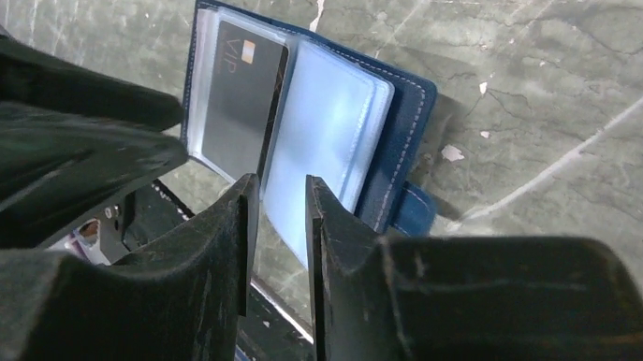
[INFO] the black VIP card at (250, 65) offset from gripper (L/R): 2.0 centimetres to the left
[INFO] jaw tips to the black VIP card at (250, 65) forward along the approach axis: 8.8 centimetres
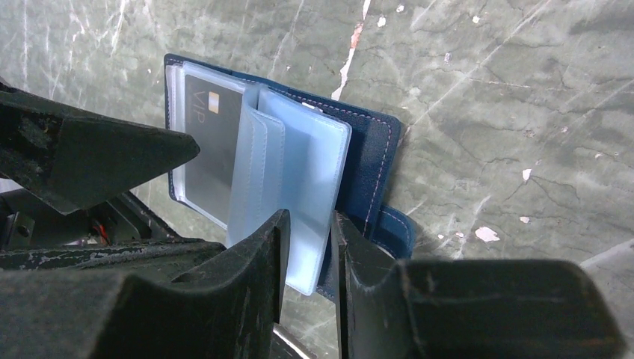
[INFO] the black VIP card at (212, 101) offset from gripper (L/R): 5.7 centimetres to the left
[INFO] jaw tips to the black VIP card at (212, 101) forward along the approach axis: 6.9 centimetres
